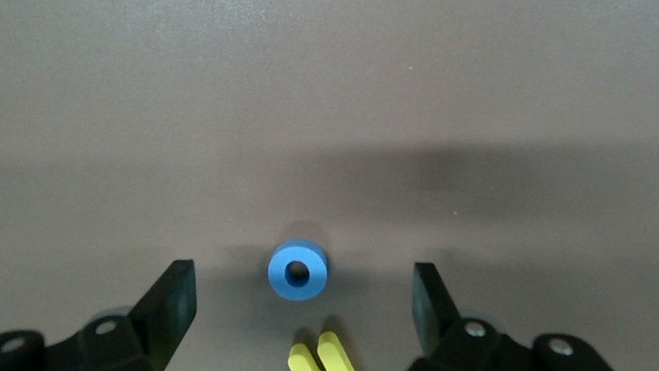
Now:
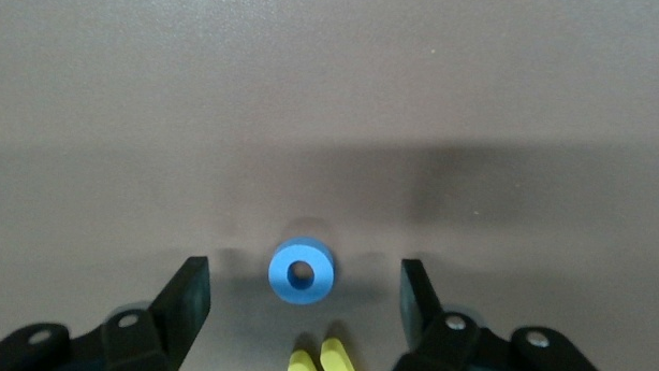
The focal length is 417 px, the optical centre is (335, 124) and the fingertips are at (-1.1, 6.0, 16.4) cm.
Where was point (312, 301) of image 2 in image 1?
[308, 298]
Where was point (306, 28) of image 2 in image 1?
[304, 32]
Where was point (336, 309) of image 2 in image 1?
[331, 304]
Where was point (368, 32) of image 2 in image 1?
[365, 37]
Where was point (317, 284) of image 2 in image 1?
[312, 282]
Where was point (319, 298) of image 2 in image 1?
[314, 295]
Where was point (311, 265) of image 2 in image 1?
[306, 265]
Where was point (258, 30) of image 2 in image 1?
[255, 37]
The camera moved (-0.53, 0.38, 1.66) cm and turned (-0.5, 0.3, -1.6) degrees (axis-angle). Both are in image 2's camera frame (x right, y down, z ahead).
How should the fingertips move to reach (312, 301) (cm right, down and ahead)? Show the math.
Same point in image 1: (308, 298)
Lens distortion: small
Corrected for the turn = (308, 298) rotated by (0.5, -0.3, 1.6) degrees = (301, 293)
Parallax in x = 301 - 312 = -11 px
Pixels from centre = 301 - 335 = -34 px
Depth = (focal length × move right - pixels from centre × move ahead) / parallax = (417 × (-0.53) - (-34) × 1.66) / (-11) = (-221.01 - (-56.44)) / (-11) = -164.57 / (-11) = 15.0 cm
Right of the camera = (x - centre x) × depth / focal length = (312 - 335) × 15.0 / 417 = -0.8 cm
Down from the camera = (y - centre y) × depth / focal length = (301 - 124) × 15.0 / 417 = 6.4 cm
Offset = (right, down, depth) - fingertips = (-0.8, 6.4, 15.0) - (-1.1, 6.0, 16.4) = (0.3, 0.4, -1.4) cm
Would closing now pinch that exact spot? yes
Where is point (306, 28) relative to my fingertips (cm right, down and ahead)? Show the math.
Same point in image 1: (304, 32)
Lens distortion: small
Corrected for the turn = (304, 32) rotated by (0.5, -0.3, 1.6) degrees = (304, 27)
Parallax in x = 304 - 306 = -2 px, too small to triangulate
Depth ≈ 15.5 cm
Right of the camera = (x - centre x) × depth / focal length = (306 - 335) × 15.5 / 417 = -1.1 cm
Down from the camera = (y - centre y) × depth / focal length = (28 - 124) × 15.5 / 417 = -3.6 cm
Offset = (right, down, depth) - fingertips = (-1.1, -3.6, 15.5) - (-1.1, 6.0, 16.4) = (0.0, -9.6, -0.9) cm
Would closing now pinch that exact spot? no
